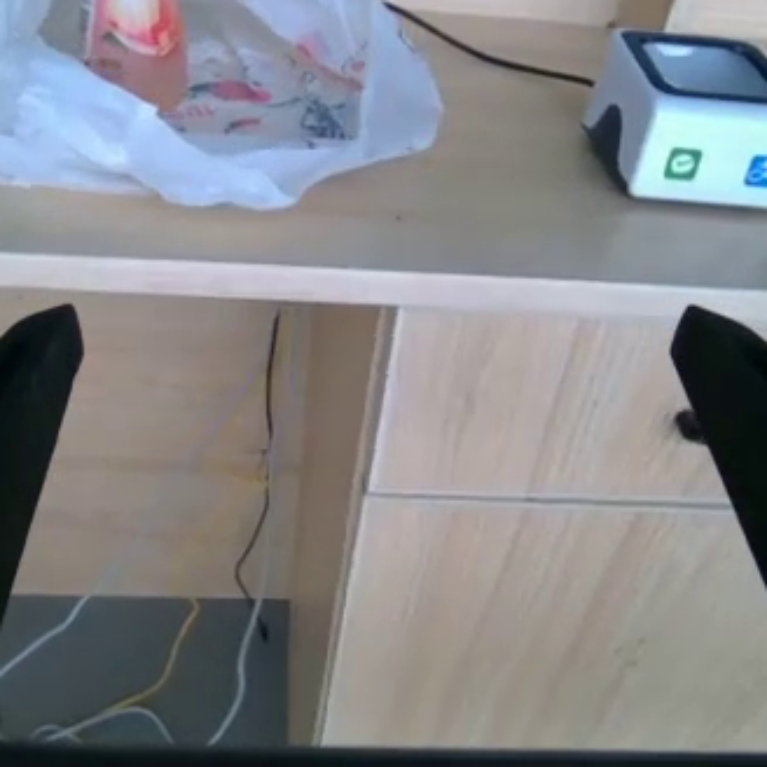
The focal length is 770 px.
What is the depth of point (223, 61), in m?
0.549
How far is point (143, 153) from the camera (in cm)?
32.7
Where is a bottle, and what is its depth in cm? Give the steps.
Location: (136, 29)
Endpoints: (89, 19), (180, 17)
Size in pixels = sqrt((180 - 89)**2 + (19 - 17)**2) = 91 px
True size ~ 5.2 cm
Distance from the camera = focal length * true size / size in pixels = 770 * 5.2 / 91 = 44.0 cm
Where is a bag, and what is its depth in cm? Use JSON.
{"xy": [314, 101], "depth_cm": 49.9}
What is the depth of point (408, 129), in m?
0.440
